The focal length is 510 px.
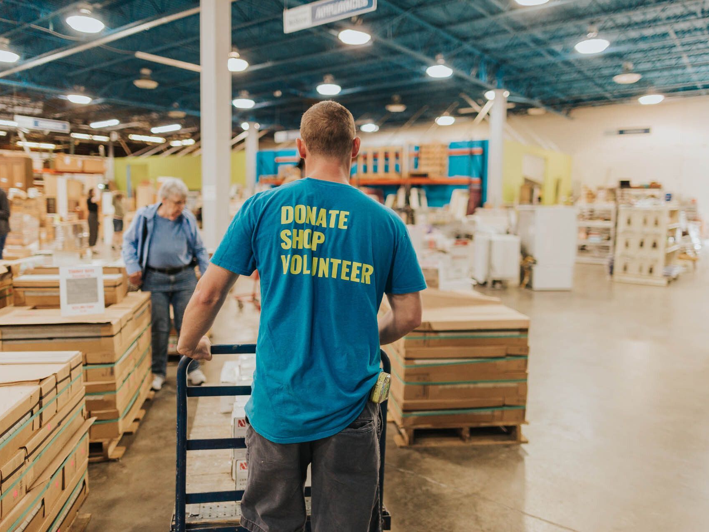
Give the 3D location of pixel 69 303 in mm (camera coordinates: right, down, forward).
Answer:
(-1924, 251, 3434)

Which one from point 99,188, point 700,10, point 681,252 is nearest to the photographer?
point 700,10

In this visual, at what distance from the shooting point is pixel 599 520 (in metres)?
2.95

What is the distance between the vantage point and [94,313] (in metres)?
3.48

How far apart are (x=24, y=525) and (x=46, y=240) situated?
1448 cm

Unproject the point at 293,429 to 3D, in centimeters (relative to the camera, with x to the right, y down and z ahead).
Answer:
(-18, 49, 153)

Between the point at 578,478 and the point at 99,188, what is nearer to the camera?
the point at 578,478

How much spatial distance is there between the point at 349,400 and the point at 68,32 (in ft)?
44.9

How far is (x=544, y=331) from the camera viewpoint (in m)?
7.25

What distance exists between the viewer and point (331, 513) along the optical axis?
61.4 inches

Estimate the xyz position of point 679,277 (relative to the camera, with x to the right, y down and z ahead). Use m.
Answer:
(8.34, 0.28, 13.29)

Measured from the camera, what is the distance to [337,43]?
12.9 metres

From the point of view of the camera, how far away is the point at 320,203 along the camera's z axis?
5.01 ft

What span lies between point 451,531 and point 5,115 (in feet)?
82.0

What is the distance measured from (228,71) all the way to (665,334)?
742 cm

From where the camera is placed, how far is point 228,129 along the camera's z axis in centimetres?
781

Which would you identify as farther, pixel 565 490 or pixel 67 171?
pixel 67 171

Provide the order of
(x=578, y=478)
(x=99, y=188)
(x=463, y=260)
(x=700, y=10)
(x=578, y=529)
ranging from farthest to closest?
(x=99, y=188)
(x=700, y=10)
(x=463, y=260)
(x=578, y=478)
(x=578, y=529)

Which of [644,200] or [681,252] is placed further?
[681,252]

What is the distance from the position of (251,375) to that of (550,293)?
28.5 ft

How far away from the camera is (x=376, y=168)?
49.7 feet

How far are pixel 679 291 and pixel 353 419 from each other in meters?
11.6

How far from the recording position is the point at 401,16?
1077cm
